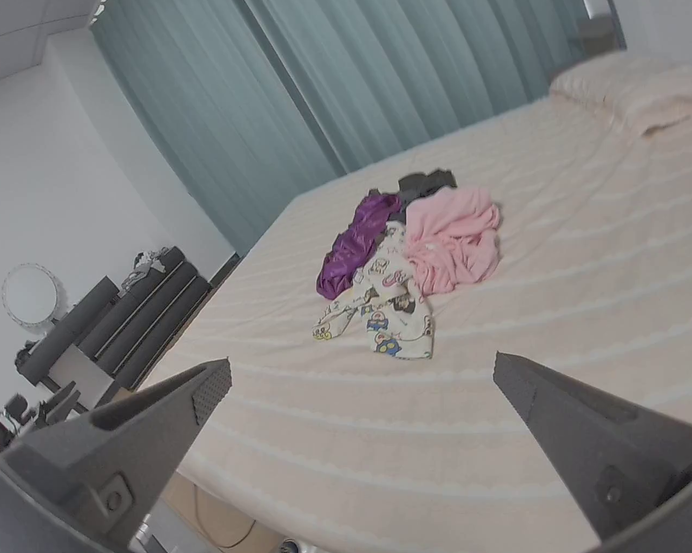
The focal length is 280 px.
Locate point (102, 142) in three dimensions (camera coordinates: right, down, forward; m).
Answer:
(-2.101, -1.024, 1.739)

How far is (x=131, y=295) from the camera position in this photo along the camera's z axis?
193.7cm

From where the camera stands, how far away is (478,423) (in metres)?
0.313

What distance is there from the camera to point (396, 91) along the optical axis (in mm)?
1344

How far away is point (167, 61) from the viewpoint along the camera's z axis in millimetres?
1538

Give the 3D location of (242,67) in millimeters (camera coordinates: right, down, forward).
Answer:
(-710, -1348, 1466)

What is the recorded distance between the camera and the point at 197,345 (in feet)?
2.876

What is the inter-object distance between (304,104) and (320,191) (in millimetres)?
617

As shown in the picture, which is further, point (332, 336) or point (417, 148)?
point (417, 148)

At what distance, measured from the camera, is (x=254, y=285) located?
100.7 centimetres

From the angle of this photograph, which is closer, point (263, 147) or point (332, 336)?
point (332, 336)

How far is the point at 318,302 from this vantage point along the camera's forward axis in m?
0.704

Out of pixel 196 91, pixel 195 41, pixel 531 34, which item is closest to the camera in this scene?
pixel 531 34

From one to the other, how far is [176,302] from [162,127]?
61.52 inches

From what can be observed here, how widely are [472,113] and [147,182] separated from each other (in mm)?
2627

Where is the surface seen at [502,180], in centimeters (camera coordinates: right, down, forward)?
(41.8, -24.2, 64.7)

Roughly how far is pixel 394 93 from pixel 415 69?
183 millimetres

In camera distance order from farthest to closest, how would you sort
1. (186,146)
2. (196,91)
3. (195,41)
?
(186,146), (196,91), (195,41)

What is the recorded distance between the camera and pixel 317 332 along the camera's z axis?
1.999 feet

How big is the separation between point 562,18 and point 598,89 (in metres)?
0.891

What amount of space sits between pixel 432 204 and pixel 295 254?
606 millimetres

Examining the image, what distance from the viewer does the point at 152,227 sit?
2.248 m

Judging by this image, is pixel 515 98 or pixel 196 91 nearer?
pixel 515 98
